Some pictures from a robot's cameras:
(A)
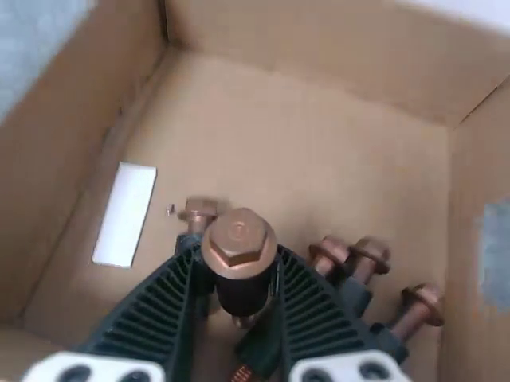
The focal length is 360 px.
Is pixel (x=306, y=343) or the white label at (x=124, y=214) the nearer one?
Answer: Pixel (x=306, y=343).
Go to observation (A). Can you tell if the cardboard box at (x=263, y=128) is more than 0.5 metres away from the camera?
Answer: No.
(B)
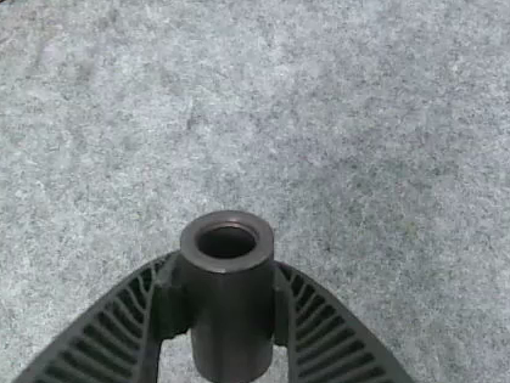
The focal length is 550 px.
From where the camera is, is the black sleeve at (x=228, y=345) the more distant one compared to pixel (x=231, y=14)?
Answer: No.
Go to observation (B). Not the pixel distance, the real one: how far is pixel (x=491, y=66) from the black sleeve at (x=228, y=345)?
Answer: 0.191 metres.
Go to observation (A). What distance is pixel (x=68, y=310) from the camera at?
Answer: 0.157 metres.
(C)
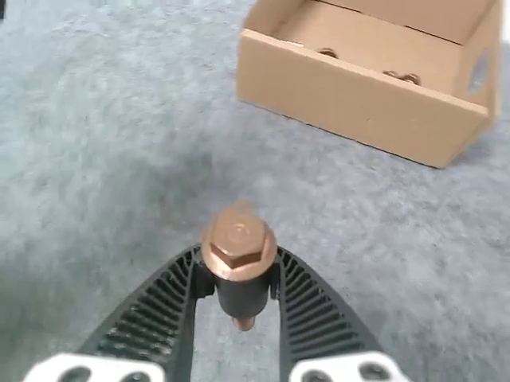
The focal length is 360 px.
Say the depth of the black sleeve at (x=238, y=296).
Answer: 0.118 metres.
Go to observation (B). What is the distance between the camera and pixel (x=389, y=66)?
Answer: 0.251 metres.
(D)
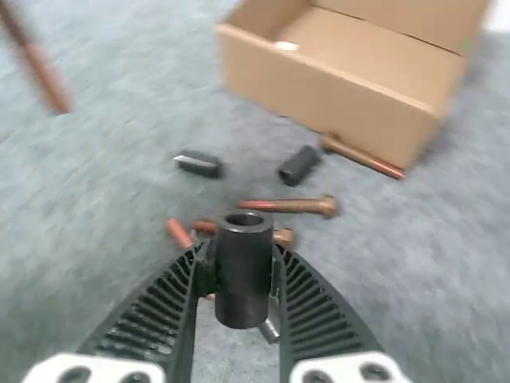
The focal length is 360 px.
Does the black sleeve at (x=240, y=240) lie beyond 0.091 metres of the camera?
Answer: Yes.
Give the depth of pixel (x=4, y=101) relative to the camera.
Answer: 0.347 metres.
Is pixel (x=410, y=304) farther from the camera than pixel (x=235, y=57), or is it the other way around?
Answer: Pixel (x=235, y=57).
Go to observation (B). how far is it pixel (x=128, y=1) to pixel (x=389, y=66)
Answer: 0.132 metres.
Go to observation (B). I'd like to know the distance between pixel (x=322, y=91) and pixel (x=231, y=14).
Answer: 0.060 metres.
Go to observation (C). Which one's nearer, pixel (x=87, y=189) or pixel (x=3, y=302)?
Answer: Pixel (x=3, y=302).
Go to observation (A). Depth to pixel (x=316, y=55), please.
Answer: 0.206 metres.
